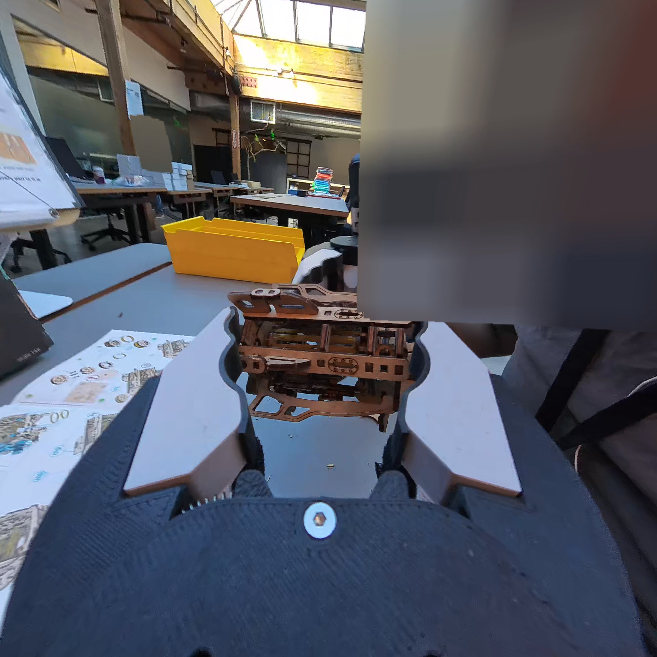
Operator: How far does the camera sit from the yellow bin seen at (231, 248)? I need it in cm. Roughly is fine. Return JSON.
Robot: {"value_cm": 60}
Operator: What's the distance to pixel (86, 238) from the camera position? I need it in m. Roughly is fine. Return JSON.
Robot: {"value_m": 3.45}
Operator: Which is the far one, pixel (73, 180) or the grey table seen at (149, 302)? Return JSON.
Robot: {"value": "pixel (73, 180)"}
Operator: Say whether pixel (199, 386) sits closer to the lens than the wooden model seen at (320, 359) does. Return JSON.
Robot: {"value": true}
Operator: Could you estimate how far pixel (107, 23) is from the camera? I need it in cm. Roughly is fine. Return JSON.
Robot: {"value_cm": 317}
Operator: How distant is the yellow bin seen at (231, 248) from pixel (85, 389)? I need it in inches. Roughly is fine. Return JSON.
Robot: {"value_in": 16}
